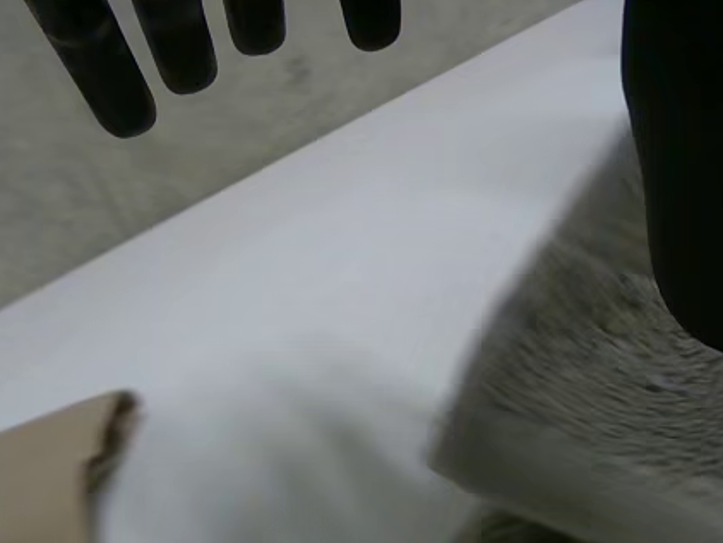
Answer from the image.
For this image, determine the depth of the spot at pixel <309, 40>.
=> 26.4 inches.
The spot at pixel <84, 184> — depth?
=> I'd say 23.6 inches.
Next, the distance between the spot at pixel <17, 292> and the spot at pixel <28, 268>.
=> 0.9 inches
In this picture, how far from the camera is the spot at pixel <62, 112>?
=> The spot at pixel <62, 112> sits about 22.7 inches away.
Report the depth value at the spot at pixel <17, 292>.
=> 23.4 inches, roughly.
Report the point-to-point distance between the spot at pixel <84, 184> and the spot at pixel <309, 40>.
=> About 10.2 inches.
